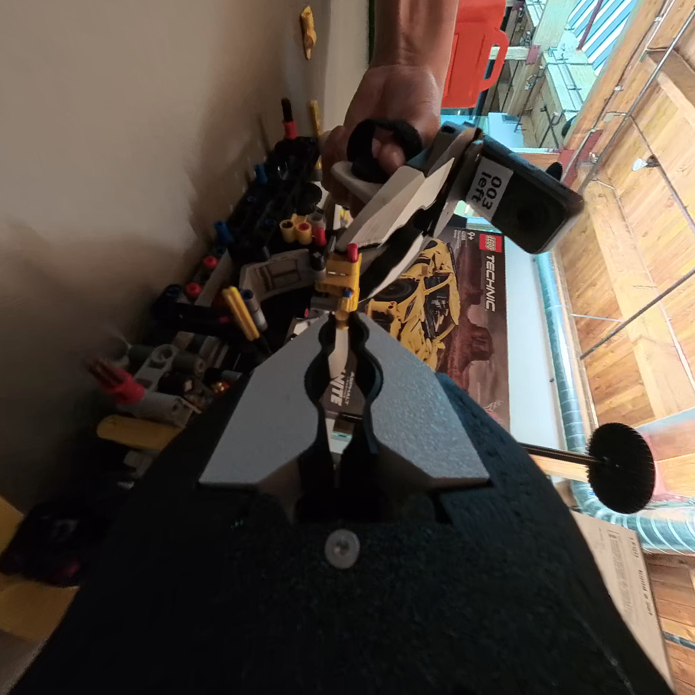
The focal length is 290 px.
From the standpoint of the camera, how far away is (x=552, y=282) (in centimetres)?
386.8

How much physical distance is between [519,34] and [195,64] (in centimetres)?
770.2

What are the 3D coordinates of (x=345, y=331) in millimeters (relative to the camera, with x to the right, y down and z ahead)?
(-3, -24, 426)

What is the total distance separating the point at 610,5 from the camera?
4.079 meters

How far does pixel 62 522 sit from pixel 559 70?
743.5cm

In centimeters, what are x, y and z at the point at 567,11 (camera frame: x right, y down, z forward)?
(324.7, -496.8, 430.5)

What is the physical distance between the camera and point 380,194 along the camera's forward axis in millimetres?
155

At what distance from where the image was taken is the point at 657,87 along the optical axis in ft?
11.212

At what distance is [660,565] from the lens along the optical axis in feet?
8.667

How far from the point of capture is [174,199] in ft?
0.367

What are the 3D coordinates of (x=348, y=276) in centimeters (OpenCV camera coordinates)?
(0.0, -3.7, 15.0)

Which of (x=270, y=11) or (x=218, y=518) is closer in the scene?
(x=218, y=518)

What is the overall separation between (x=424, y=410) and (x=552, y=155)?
5913 millimetres

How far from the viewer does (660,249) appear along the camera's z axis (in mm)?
3249

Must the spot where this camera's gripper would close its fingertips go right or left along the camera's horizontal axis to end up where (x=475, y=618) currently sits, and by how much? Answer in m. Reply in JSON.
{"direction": "right", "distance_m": 0.019}

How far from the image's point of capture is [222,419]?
7.9cm

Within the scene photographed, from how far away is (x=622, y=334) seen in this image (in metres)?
3.587

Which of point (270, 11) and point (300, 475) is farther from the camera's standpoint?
point (270, 11)

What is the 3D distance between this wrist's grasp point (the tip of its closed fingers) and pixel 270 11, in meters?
0.169

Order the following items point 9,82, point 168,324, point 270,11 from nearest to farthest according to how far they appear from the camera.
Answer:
point 9,82 → point 168,324 → point 270,11

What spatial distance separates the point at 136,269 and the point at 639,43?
5.797 m

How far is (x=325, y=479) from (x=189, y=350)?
0.073 metres

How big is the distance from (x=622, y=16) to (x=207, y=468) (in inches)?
276.84

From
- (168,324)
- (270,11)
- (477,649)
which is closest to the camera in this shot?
(477,649)

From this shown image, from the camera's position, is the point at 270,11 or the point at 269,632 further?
the point at 270,11

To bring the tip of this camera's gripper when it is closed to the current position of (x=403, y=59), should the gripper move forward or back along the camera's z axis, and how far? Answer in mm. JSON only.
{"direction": "forward", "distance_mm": 67}

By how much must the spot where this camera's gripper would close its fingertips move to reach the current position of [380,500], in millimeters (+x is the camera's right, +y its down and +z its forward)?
(24, 120, 47)
